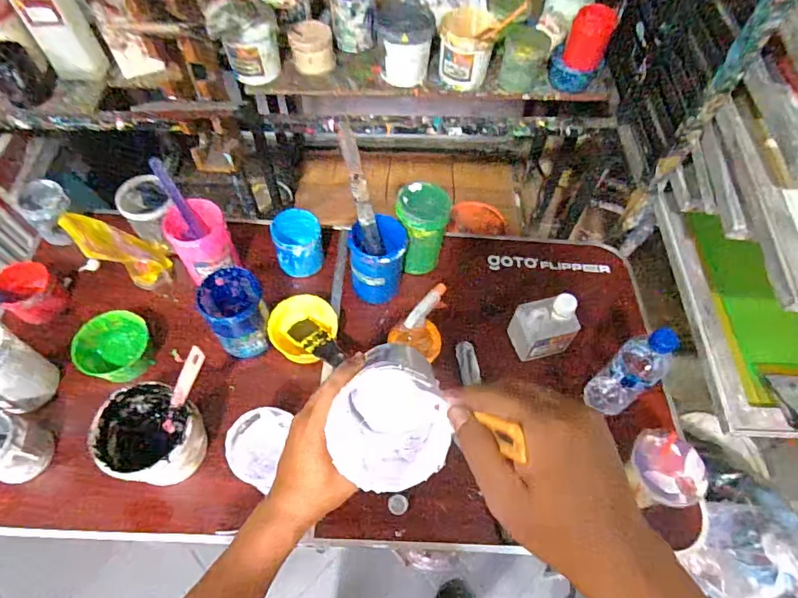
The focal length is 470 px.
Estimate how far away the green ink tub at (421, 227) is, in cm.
88.6
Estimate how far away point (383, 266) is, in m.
0.808
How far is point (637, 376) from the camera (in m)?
0.691
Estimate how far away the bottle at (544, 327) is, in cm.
82.1
